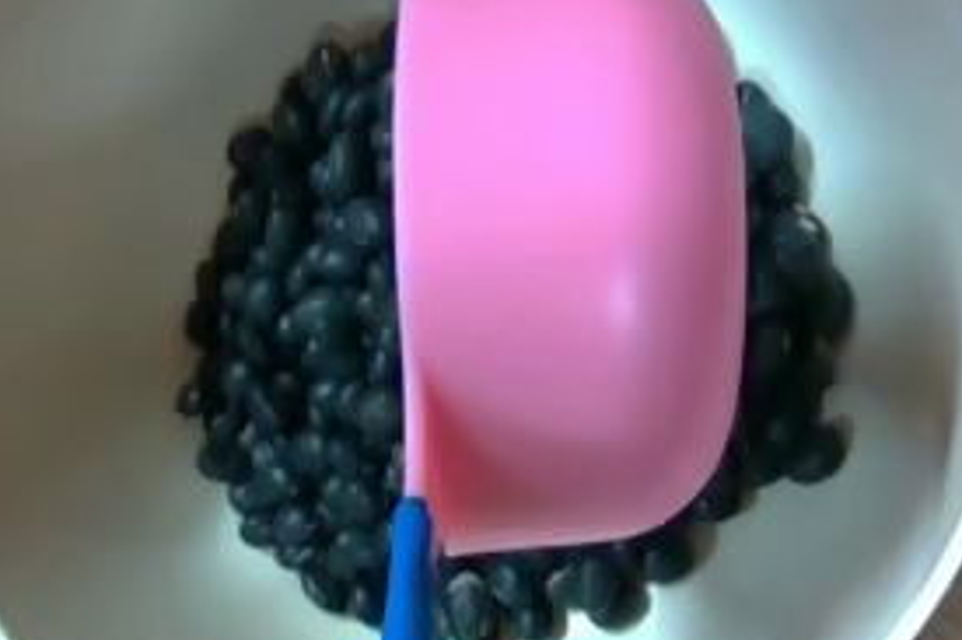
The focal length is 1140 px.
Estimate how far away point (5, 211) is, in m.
0.197
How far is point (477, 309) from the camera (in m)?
0.120
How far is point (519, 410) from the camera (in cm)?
12.3
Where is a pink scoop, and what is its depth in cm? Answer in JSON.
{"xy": [568, 148], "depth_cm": 11.9}
